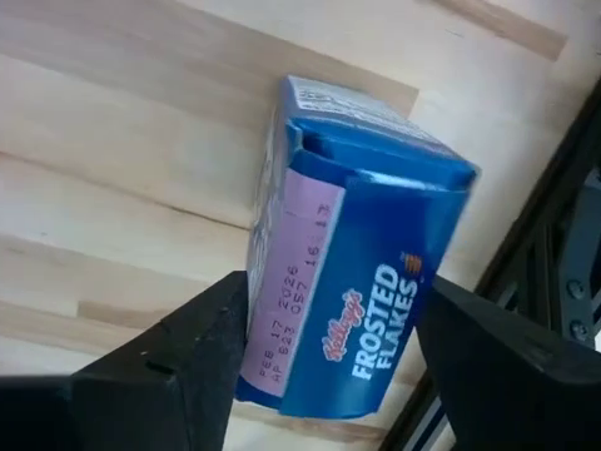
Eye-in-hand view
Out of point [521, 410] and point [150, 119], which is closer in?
Looking at point [521, 410] and point [150, 119], what sits nearer the lens is point [521, 410].
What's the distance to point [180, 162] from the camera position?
In this image, the depth of point [180, 162] is roughly 20.6 cm.
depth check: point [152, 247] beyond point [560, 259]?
Yep.
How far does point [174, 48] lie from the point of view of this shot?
Point [174, 48] has a depth from the camera of 18.4 cm.
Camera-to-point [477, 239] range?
The image puts point [477, 239] at a depth of 21.9 cm.
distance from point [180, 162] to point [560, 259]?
From point [180, 162] to point [560, 259] it is 18.4 cm.
